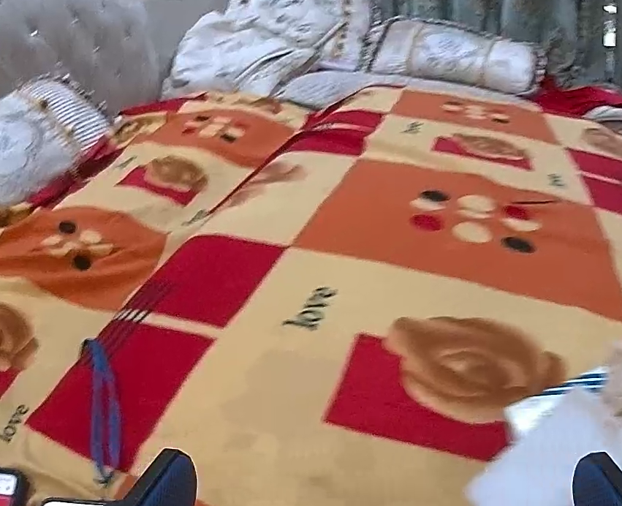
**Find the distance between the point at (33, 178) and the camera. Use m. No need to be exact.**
0.79 m

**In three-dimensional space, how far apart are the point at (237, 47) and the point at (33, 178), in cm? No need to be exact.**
105 cm

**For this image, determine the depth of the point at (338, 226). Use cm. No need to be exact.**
47 cm

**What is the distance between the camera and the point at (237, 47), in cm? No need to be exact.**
160 cm

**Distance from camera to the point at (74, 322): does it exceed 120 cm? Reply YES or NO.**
NO

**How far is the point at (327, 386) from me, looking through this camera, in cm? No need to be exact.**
29 cm

